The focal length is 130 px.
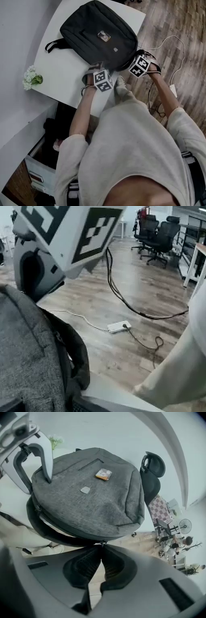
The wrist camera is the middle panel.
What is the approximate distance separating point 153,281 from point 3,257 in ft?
13.536

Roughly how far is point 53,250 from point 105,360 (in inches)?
40.22

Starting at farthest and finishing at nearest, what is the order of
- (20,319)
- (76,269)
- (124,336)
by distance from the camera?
(124,336) > (76,269) > (20,319)

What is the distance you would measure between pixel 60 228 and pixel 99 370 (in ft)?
3.268

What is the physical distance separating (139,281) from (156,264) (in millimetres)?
1154

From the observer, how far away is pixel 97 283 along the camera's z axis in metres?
2.050

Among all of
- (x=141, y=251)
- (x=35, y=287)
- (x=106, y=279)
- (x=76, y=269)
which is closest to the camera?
(x=76, y=269)

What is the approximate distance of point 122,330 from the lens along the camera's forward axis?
51.59 inches

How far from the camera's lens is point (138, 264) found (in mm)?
2891

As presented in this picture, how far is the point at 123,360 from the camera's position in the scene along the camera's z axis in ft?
3.440

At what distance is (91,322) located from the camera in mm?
1356

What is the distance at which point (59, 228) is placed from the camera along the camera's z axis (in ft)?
0.308

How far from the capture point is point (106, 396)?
12.9cm

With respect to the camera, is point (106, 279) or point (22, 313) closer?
point (22, 313)

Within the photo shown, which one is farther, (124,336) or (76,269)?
(124,336)

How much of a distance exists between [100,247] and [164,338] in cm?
134.1

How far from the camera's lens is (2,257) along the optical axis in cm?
322.6

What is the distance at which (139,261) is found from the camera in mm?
3097

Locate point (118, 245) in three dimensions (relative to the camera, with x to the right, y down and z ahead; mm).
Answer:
(550, -1944, 4200)

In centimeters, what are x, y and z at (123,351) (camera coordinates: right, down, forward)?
(18.3, 34.8, 111.5)

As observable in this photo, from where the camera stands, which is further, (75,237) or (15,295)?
(15,295)

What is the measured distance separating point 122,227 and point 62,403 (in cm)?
613.5

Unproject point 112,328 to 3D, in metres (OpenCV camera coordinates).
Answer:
(0.090, 0.182, 1.296)
